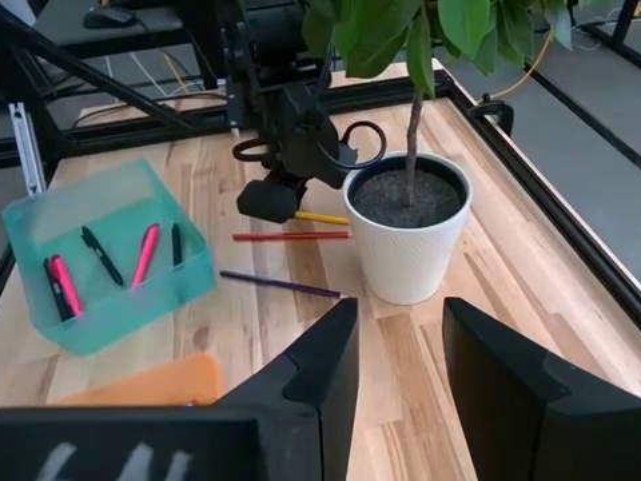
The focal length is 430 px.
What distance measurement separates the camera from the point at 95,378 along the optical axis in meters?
0.486

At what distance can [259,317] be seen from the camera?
1.697ft

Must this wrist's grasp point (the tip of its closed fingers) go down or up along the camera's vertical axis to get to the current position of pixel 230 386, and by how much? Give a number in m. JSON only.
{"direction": "down", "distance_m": 0.133}

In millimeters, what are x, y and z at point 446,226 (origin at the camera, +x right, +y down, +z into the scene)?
(120, -13, 400)

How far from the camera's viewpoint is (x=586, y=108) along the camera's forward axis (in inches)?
94.87

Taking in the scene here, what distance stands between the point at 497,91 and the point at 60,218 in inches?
103.25

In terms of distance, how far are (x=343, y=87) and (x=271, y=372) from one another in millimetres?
886

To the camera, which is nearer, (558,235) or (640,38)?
(558,235)

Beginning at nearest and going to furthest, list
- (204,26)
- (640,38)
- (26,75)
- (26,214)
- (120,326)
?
(120,326) < (26,214) < (26,75) < (204,26) < (640,38)

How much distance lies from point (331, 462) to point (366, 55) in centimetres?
22.6

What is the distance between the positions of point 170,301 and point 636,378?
514mm

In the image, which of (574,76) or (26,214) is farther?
(574,76)

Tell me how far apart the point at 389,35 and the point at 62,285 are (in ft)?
1.734

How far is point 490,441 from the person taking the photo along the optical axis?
74 millimetres

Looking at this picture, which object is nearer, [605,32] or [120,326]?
[120,326]

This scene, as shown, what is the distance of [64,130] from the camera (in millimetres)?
842

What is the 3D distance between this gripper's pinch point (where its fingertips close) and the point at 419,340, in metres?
0.384

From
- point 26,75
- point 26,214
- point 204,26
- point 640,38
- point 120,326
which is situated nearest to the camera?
point 120,326

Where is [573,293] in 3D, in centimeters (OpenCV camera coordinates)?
(30.2, 6.3, 48.7)

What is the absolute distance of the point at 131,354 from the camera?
0.501m

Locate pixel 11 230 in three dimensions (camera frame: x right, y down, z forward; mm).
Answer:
(-388, -13, 583)

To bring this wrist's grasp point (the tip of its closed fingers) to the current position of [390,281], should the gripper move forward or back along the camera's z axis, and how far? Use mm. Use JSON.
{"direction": "forward", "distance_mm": 362}

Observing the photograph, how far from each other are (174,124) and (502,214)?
59.3 cm

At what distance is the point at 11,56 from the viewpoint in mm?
697

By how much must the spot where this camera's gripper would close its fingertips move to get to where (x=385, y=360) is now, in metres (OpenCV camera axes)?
(0.049, 0.109, 0.351)

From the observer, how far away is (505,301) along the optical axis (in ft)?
1.612

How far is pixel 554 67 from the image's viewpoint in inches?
110.82
